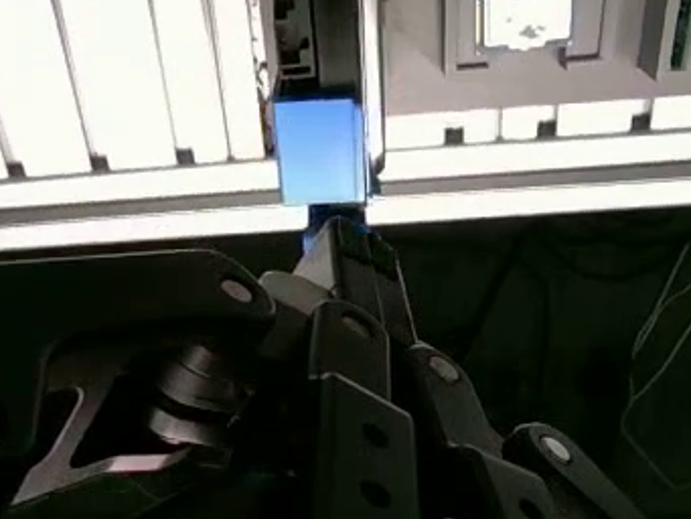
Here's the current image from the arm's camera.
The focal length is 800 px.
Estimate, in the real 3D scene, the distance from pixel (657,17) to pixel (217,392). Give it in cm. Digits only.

26.6

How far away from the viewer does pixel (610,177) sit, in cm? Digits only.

37.3

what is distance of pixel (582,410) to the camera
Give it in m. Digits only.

1.495

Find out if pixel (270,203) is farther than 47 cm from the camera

no

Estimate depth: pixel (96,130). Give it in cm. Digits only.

35.7

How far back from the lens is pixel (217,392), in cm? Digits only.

11.1

